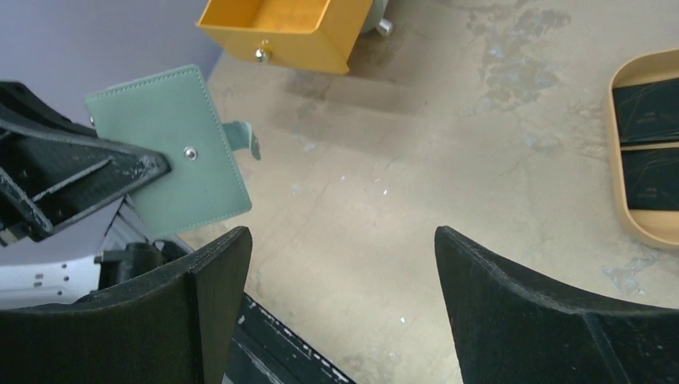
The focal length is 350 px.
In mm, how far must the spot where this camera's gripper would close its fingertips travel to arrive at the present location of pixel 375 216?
324

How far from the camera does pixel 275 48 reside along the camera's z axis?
17.25 inches

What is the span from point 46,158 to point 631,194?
486 mm

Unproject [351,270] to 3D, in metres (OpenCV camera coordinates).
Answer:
(0.008, 0.097, 0.467)

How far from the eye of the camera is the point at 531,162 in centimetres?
39.8

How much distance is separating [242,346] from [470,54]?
0.524 m

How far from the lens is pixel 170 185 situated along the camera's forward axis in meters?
0.237

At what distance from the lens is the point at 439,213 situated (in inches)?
16.99

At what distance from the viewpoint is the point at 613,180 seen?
342mm

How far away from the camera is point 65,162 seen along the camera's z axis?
21.8 cm

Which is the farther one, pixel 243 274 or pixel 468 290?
pixel 243 274

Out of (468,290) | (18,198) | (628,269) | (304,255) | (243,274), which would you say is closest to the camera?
(468,290)

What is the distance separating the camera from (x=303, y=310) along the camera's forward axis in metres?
0.485

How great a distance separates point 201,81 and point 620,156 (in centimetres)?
36.7

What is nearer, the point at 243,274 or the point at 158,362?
the point at 158,362

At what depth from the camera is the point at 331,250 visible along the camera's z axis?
0.488 metres

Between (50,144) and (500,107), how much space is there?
1.449ft

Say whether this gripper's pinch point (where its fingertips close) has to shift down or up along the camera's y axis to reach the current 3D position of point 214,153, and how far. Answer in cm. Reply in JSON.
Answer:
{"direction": "up", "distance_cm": 4.5}

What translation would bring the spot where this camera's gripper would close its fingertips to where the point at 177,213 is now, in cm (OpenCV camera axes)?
(-11.7, -0.4, 9.4)

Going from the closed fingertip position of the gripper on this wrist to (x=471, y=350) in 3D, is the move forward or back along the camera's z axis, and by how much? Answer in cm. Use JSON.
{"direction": "back", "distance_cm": 4.2}

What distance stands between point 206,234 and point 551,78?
0.571 metres

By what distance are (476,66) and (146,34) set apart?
0.601 metres

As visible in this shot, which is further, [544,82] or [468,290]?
[544,82]

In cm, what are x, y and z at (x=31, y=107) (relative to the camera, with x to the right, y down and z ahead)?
(-20.9, -6.0, 22.9)

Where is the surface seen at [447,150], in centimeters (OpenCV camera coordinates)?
(13.0, -6.1, 44.8)

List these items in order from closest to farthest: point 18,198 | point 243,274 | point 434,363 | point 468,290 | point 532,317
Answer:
point 532,317 → point 468,290 → point 243,274 → point 18,198 → point 434,363

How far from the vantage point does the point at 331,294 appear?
47.1cm
